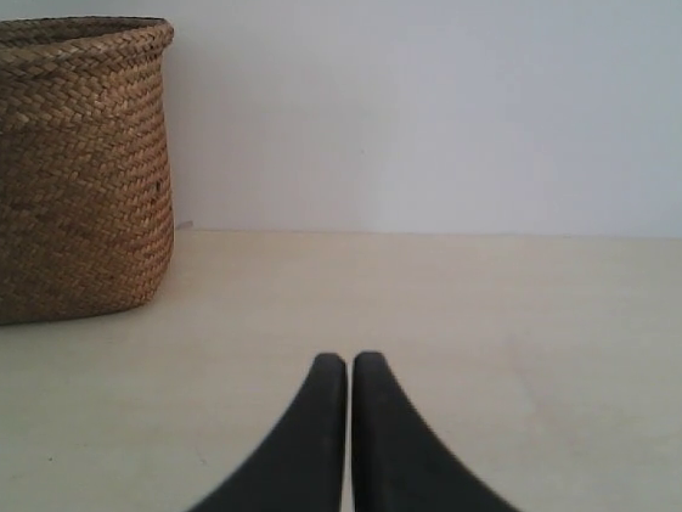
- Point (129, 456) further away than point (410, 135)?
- no
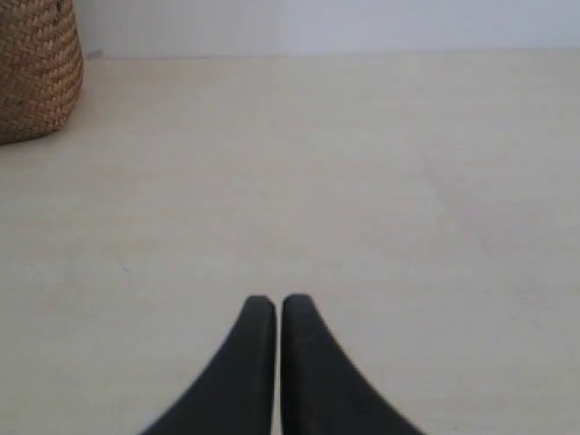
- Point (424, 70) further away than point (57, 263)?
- yes
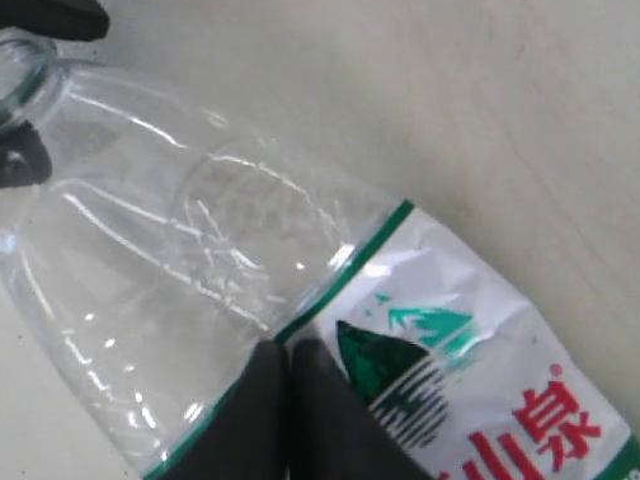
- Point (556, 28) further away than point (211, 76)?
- no
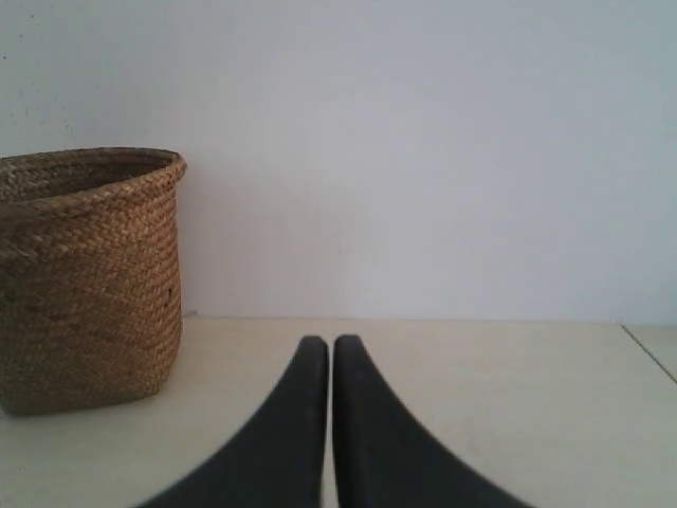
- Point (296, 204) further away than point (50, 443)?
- yes
